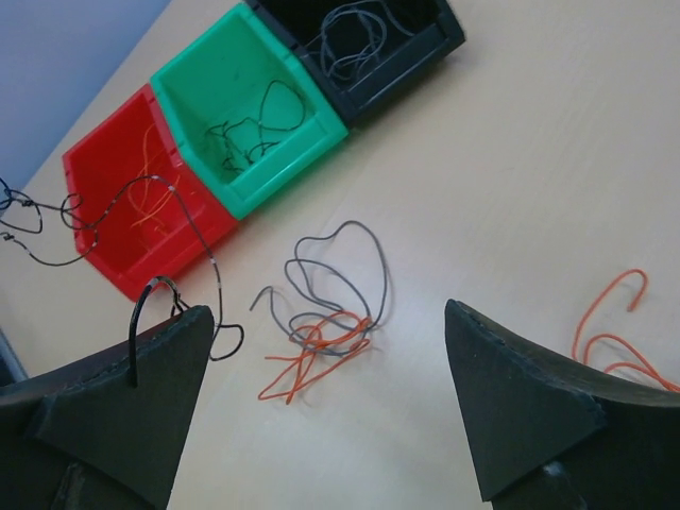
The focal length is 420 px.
**Question:** Compute the distance between the fingertips and the black bin located at 359,48.
[a] 22.2 inches
[b] 13.8 inches
**Answer:** b

**Question:** To center the gripper on the green bin located at 251,121, go left or right?
[a] left
[b] right
**Answer:** a

**Question:** distance from camera to the green bin located at 251,121?
[a] 8.9 inches
[b] 34.0 inches
[c] 17.4 inches
**Answer:** c

